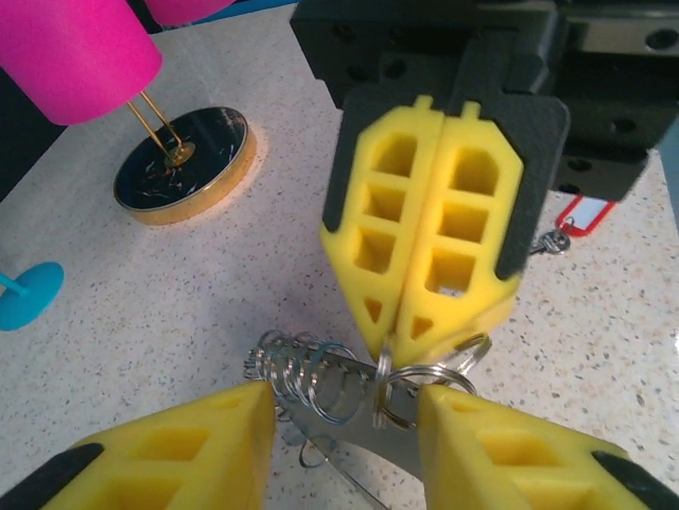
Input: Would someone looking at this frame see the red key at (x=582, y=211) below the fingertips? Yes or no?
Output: no
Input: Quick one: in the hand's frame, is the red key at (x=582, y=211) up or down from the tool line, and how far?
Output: down 2.4 centimeters
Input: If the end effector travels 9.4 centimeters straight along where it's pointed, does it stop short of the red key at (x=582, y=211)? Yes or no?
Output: yes
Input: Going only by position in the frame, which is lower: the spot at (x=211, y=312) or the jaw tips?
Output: the jaw tips
